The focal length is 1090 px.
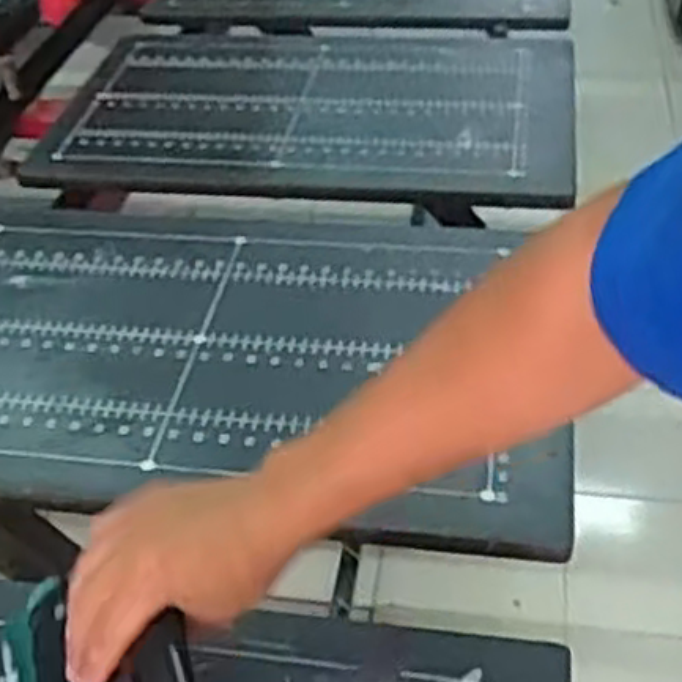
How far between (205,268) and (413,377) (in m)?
0.546

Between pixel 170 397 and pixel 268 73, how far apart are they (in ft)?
2.274

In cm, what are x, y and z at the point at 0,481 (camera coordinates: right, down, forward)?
(-25.9, 10.6, 80.9)

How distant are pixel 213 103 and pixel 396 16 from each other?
1.364 feet

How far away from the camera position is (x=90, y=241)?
3.642 feet

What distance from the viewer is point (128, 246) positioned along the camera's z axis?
3.602 feet

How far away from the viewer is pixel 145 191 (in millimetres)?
1217

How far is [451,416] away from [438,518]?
0.256 meters

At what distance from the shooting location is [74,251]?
108.6cm

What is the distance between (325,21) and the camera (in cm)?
163.1

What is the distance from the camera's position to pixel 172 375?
91.3 cm

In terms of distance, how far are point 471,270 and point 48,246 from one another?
42.8 centimetres

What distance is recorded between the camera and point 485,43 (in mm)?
1544

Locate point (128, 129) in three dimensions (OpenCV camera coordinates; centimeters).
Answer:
(-26.0, -25.6, 132.5)

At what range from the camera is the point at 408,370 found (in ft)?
1.782

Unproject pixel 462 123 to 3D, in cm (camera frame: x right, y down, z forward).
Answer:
(14.0, -25.3, 130.0)

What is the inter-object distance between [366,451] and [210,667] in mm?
203

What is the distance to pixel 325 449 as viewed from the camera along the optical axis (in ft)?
1.839
